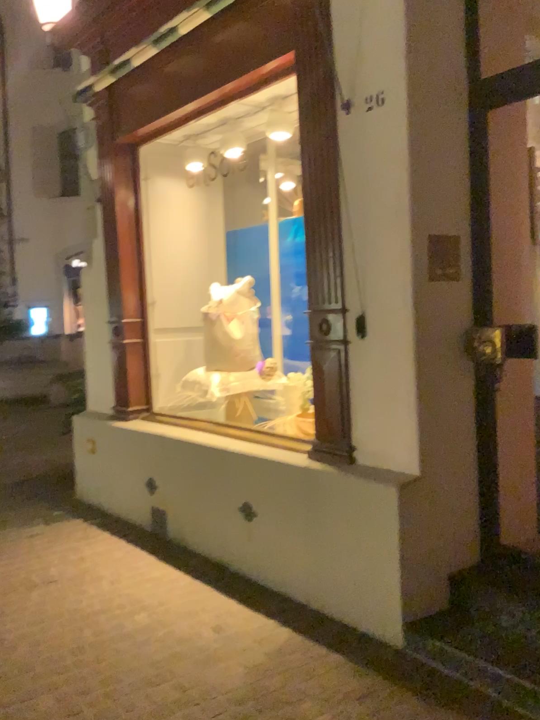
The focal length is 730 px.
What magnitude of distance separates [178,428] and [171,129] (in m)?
2.01

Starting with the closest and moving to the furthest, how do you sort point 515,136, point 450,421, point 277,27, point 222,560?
point 450,421, point 515,136, point 277,27, point 222,560

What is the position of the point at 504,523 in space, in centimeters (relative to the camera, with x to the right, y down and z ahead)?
(114, 79, 359)

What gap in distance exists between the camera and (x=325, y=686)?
283 centimetres

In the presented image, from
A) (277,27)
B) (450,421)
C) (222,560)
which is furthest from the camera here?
(222,560)

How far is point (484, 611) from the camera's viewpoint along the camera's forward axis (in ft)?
10.0

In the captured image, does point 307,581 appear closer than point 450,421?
No

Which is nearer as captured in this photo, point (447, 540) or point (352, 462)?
point (447, 540)

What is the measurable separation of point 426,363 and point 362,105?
1.20 m

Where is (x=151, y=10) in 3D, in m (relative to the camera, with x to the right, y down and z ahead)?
(-0.75, -2.23, 4.54)

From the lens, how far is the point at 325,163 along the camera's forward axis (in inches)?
139

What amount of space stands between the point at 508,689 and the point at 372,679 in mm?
501

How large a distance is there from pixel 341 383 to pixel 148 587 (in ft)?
4.95

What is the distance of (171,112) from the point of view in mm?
4737

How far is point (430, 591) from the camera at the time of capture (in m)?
3.18

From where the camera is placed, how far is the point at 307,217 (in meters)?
3.59

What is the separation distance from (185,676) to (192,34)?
3490mm

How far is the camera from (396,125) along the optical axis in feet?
10.1

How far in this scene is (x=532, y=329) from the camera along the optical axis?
137 inches

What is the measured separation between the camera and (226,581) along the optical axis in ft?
13.0

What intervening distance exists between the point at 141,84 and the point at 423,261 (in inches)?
109

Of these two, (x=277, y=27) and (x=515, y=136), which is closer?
(x=515, y=136)

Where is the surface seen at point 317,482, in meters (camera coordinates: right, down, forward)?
(0.23, 0.59, 3.55)
